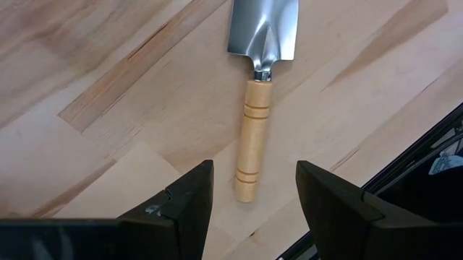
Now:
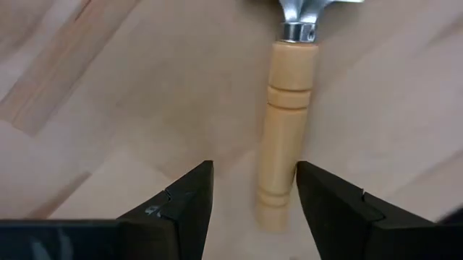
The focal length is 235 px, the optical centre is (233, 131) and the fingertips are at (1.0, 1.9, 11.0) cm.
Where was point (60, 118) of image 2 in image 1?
[103, 120]
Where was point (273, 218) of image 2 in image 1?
[247, 191]
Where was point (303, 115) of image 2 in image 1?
[264, 122]
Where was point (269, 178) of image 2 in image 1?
[245, 163]
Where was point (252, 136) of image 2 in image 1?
[232, 134]
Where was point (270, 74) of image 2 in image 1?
[246, 98]
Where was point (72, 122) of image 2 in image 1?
[111, 123]
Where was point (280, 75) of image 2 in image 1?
[252, 99]
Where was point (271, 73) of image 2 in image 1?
[246, 98]
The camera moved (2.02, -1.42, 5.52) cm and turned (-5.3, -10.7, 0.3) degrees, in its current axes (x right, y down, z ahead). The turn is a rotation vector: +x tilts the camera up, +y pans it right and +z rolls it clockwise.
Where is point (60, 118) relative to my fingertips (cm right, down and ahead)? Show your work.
Match in image 1: (103, 120)
Lens distortion: small
With the camera's turn undone = (103, 120) rotated by (5.3, 10.7, -0.3) degrees = (155, 100)
Disparity in x = 155 - 60 = 95 px
Pixels from centre = 155 - 233 = -78 px
Depth = (focal length · move right - pixels from centre · move ahead) / disparity = (235 · 2.02 - (-78) · 5.52) / 95 = (474.7 - (-430.56)) / 95 = 905.26 / 95 = 9.5 cm
Right of the camera = (x - centre x) · depth / focal length = (60 - 233) · 9.5 / 235 = -7.0 cm
Down from the camera = (y - centre y) · depth / focal length = (118 - 131) · 9.5 / 235 = -0.5 cm
From the fingertips = (right, down, depth) - fingertips = (-7.0, -0.5, 9.5) - (1.0, 1.9, 11.0) = (-8.0, -2.4, -1.5) cm
Between the fingers? no
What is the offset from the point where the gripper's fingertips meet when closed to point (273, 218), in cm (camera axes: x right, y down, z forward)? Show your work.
Match in image 1: (247, 191)
Lens distortion: small
With the camera's turn undone = (247, 191) rotated by (5.3, 10.7, -0.3) degrees = (292, 169)
Disparity in y = 169 - 218 = -49 px
Pixels from centre = 169 - 131 = 38 px
Depth = (focal length · move down - pixels from centre · move ahead) / disparity = (235 · (-1.42) - 38 · 5.52) / (-49) = (-333.7 - 209.76) / (-49) = -543.46 / (-49) = 11.1 cm
Right of the camera = (x - centre x) · depth / focal length = (273 - 233) · 11.1 / 235 = 1.9 cm
Down from the camera = (y - centre y) · depth / focal length = (218 - 131) · 11.1 / 235 = 4.1 cm
From the fingertips = (right, down, depth) - fingertips = (1.9, 4.1, 11.1) - (1.0, 1.9, 11.0) = (0.9, 2.2, 0.1) cm
Between the fingers? no
